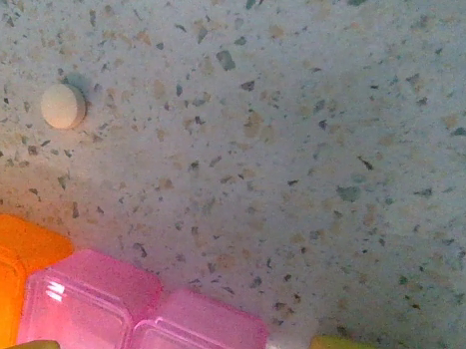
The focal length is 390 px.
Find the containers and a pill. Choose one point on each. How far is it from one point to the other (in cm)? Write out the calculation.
Containers: pixel (97, 338), depth ≈ 8.8 cm
Pill: pixel (63, 106), depth ≈ 9.9 cm
Gap in the image plane ≈ 5.6 cm
Depth gap = 9.9 - 8.8 = 1.1 cm
Straight-line distance = √(gap in the image plane² + depth gap²) = √(5.6² + 1.1²) = 5.7 cm
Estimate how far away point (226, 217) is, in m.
0.10
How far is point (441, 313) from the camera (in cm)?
8.4
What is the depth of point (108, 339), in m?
0.09
